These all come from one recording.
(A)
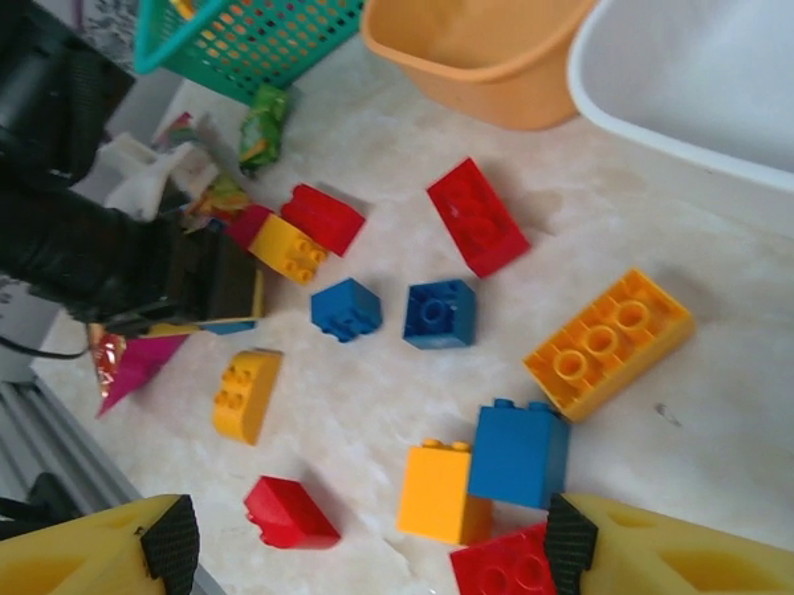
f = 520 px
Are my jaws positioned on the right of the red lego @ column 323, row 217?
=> Yes
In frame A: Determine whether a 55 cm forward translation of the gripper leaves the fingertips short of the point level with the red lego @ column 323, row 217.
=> No
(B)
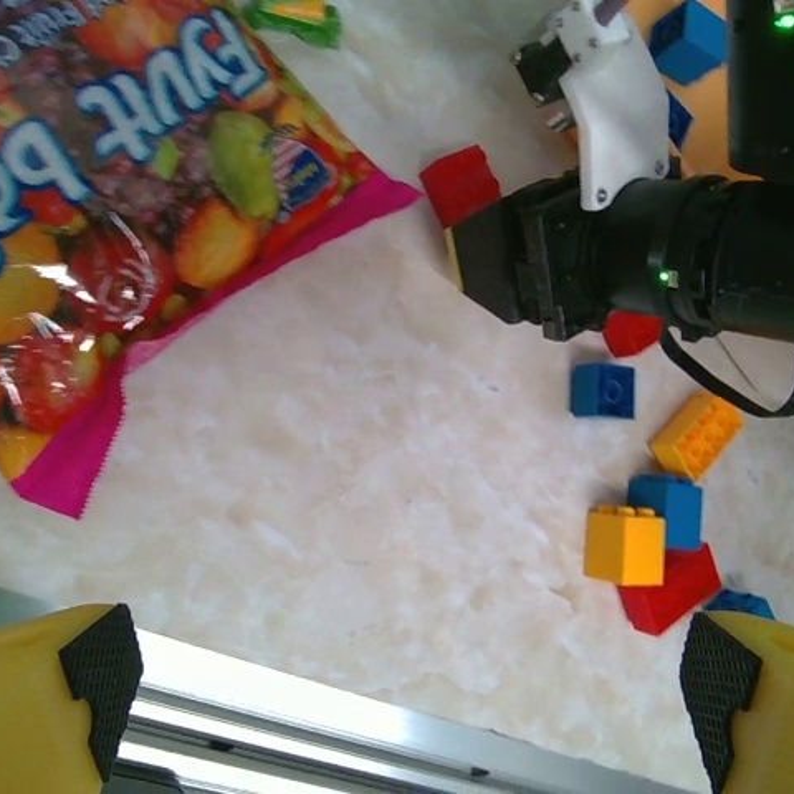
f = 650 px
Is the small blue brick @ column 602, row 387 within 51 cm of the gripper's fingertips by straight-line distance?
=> Yes
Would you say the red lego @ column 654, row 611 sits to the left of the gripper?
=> No
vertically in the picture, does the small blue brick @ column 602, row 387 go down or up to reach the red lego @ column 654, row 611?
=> Down
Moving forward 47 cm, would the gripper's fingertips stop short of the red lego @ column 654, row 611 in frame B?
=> No
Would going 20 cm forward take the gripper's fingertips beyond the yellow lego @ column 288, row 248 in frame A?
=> No
